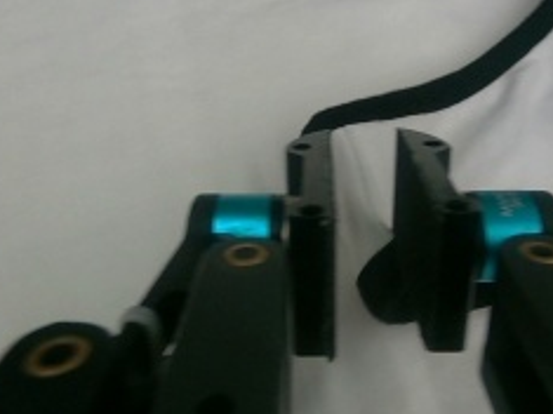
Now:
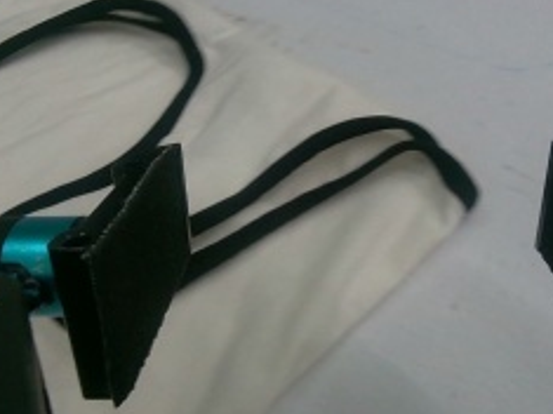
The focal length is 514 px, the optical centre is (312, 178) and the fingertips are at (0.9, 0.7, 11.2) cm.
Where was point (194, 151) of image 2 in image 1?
[547, 112]
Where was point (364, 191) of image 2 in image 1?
out of view
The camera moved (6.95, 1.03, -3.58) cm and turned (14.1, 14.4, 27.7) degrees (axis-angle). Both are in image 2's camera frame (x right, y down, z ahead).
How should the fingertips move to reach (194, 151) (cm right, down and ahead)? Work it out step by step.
Match in image 1: (547, 112)
Lens distortion: small
Corrected for the turn = (547, 112) rotated by (-14.1, -14.4, -27.7) degrees = (382, 172)
Parallax in x = 382 - 194 = 188 px
Pixels from centre = 382 - 312 = 70 px
Depth = (focal length * move right - pixels from centre * move ahead) / parallax = (514 * 6.95 - 70 * (-3.58)) / 188 = (3572.3 - (-250.6)) / 188 = 3822.9 / 188 = 20.3 cm
Right of the camera = (x - centre x) * depth / focal length = (194 - 312) * 20.3 / 514 = -4.7 cm
Down from the camera = (y - centre y) * depth / focal length = (151 - 178) * 20.3 / 514 = -1.1 cm
From the fingertips = (right, down, depth) - fingertips = (-4.7, -1.1, 20.3) - (0.9, 0.7, 11.2) = (-5.6, -1.8, 9.1) cm
Between the fingers? no
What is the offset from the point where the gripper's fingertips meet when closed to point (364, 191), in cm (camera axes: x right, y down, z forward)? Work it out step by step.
Match in image 1: out of view, so can't triangulate
Depth by eye ≈ 19.4 cm
Right of the camera = (x - centre x) * depth / focal length = (364 - 312) * 19.4 / 514 = 2.0 cm
Down from the camera = (y - centre y) * depth / focal length = (191 - 178) * 19.4 / 514 = 0.5 cm
From the fingertips = (right, down, depth) - fingertips = (2.0, 0.5, 19.4) - (0.9, 0.7, 11.2) = (1.1, -0.2, 8.2) cm
Between the fingers? no
